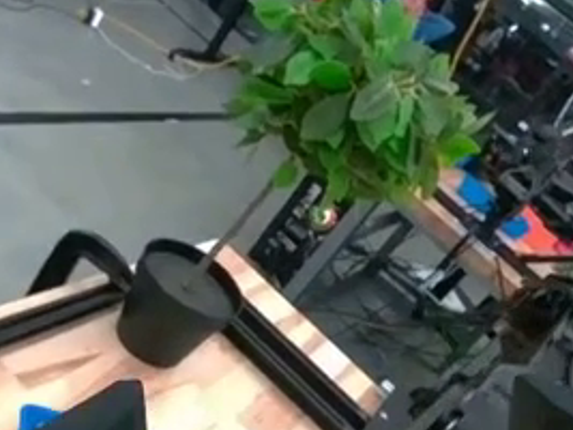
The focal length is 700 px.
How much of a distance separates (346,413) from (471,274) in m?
1.278

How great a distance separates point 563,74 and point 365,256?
66.96 inches

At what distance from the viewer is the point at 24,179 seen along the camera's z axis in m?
2.638

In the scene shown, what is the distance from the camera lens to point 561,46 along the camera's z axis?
4.138 metres

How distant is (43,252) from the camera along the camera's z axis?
7.663ft

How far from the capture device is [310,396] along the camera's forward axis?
2.819ft

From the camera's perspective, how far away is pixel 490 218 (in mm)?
2292

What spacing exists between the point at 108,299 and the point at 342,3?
0.401 metres

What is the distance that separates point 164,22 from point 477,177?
3535 millimetres

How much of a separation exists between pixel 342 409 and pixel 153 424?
11.71 inches

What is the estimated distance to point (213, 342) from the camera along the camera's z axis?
2.769ft

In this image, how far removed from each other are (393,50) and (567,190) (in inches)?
126.71

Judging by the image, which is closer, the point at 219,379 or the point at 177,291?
the point at 177,291

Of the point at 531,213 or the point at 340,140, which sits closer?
the point at 340,140

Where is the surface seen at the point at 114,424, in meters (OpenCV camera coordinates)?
(-0.022, 0.027, 0.085)

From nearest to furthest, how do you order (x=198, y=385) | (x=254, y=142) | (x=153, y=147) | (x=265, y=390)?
(x=254, y=142), (x=198, y=385), (x=265, y=390), (x=153, y=147)

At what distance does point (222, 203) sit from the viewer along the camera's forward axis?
141.45 inches

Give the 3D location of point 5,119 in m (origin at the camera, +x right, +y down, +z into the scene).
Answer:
(-1.181, -0.395, 2.924)

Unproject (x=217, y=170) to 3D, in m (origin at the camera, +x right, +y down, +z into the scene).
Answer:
(-0.387, -0.236, 3.916)

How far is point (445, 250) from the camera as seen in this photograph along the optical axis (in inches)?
83.22

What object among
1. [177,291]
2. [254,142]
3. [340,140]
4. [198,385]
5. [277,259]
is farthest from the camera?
[277,259]

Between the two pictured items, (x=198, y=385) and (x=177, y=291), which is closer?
(x=177, y=291)

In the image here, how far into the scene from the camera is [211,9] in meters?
5.600
